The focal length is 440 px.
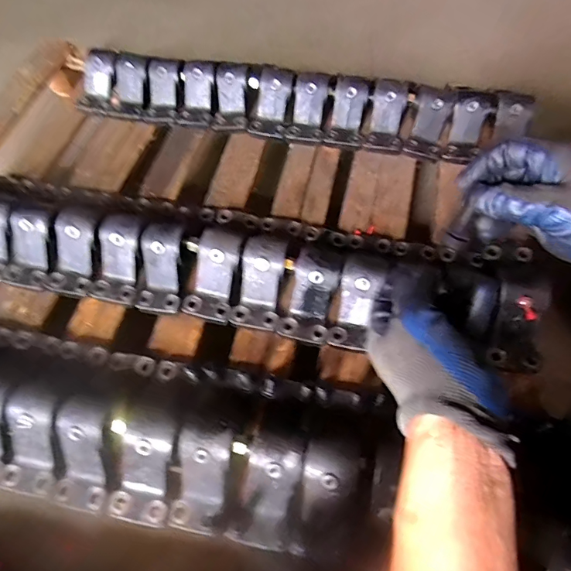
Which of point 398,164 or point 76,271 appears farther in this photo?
point 398,164

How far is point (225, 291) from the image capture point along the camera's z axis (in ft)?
2.429

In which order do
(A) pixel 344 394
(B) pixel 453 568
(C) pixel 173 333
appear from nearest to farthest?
1. (B) pixel 453 568
2. (A) pixel 344 394
3. (C) pixel 173 333

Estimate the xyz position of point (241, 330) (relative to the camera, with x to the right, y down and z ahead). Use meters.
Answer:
(-0.076, 0.077, 0.743)

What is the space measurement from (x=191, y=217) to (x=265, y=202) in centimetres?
27.9

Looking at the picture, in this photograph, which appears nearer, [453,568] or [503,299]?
[453,568]

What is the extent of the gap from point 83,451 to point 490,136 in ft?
3.141

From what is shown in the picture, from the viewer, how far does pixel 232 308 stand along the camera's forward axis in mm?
742

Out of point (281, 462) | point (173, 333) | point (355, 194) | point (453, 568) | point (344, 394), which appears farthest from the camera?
point (355, 194)

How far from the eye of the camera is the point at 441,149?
3.043ft

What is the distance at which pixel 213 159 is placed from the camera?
962 mm

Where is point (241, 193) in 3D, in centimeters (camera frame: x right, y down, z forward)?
(-9.0, -18.6, 88.5)

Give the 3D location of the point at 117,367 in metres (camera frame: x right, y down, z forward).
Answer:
(-0.265, 0.131, 0.691)

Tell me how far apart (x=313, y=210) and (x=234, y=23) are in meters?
1.179

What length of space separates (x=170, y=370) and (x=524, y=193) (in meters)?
0.549

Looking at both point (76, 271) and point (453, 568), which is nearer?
point (453, 568)

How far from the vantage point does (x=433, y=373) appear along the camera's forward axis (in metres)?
0.261

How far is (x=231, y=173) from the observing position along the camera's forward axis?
0.909 m

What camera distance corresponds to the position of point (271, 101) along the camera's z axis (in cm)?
94.0

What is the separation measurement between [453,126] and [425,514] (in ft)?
2.824

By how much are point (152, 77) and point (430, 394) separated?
3.204 ft

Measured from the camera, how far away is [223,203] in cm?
88.5

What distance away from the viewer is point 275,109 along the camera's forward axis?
94.2 centimetres
